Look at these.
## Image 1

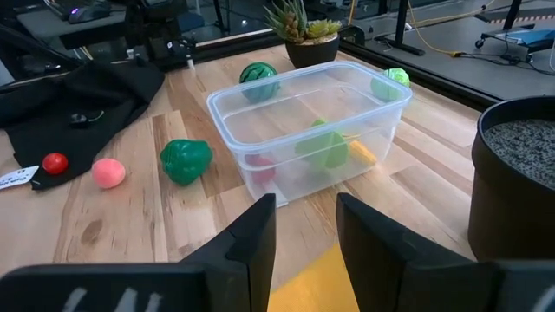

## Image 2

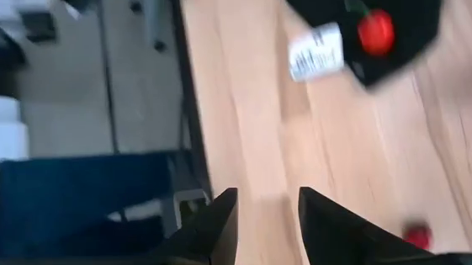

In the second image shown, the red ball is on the right.
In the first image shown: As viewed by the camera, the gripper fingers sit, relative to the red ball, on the right.
